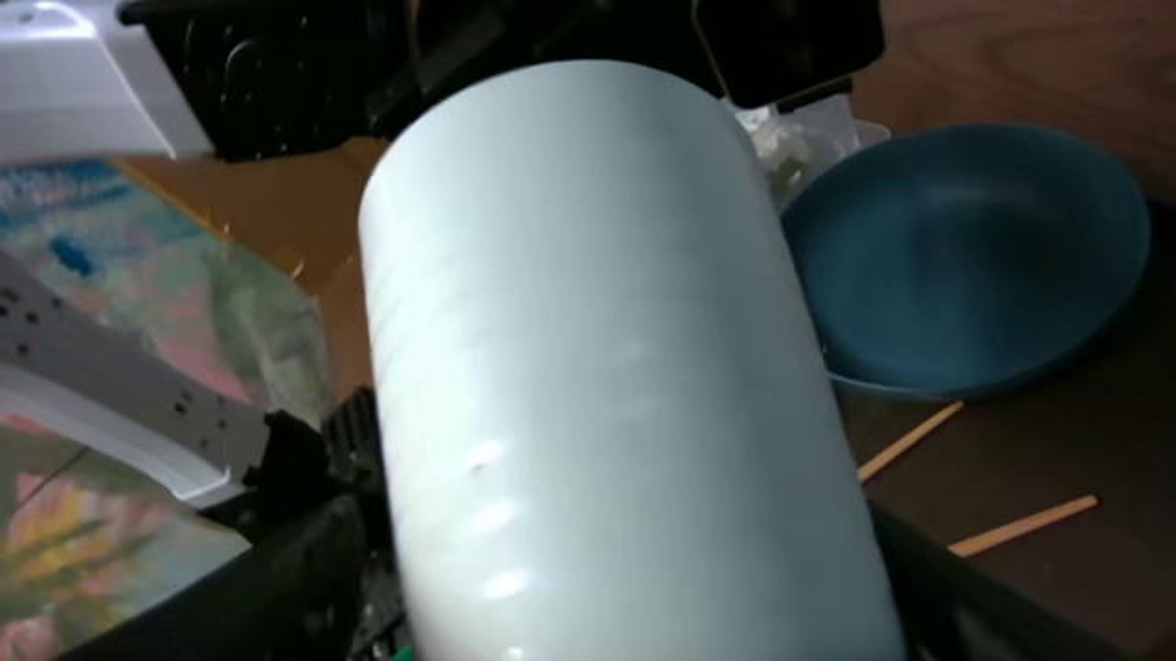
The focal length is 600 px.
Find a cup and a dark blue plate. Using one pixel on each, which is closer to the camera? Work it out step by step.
Cup: at (607, 368), depth ≈ 6.9 cm
Dark blue plate: at (972, 257), depth ≈ 37.2 cm
Compare the depths: 6.9 < 37.2
Answer: cup
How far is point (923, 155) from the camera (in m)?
0.397
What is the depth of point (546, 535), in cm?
6.3
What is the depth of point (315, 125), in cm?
21.3
